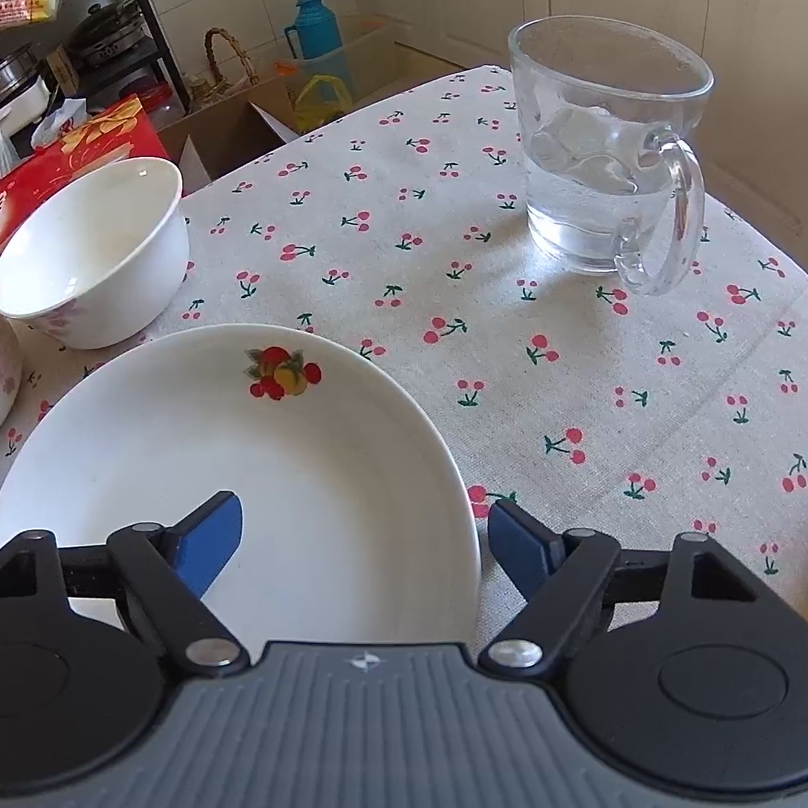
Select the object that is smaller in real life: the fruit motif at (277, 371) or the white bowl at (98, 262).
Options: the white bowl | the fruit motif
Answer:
the fruit motif
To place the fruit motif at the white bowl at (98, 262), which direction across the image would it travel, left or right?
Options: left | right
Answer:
left
